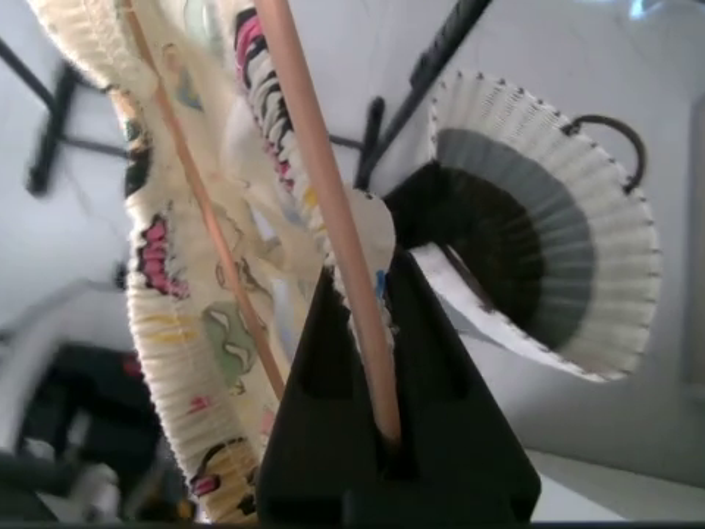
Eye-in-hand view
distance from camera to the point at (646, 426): 1.26 meters
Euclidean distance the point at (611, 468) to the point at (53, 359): 1.29 meters
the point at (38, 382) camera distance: 0.77 meters
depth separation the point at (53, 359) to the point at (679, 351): 0.51 meters
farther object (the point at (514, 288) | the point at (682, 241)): the point at (682, 241)
